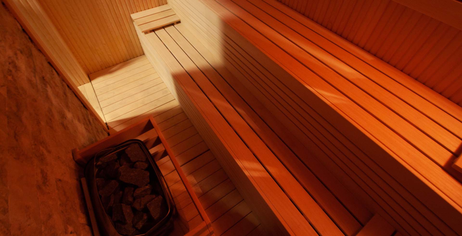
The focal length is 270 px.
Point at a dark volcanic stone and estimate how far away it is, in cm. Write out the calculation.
Location: (133, 176)
Edges: (118, 171), (149, 180)
Span in pixels = √((149 − 118)² + (180 − 171)²) = 32 px
Actual span ≈ 12.0 cm
Distance from the camera = focal length × actual span ÷ span in pixels = 270 × 12.0 ÷ 32 = 101.2 cm
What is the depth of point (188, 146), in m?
1.535
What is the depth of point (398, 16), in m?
0.987
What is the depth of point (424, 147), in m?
0.860
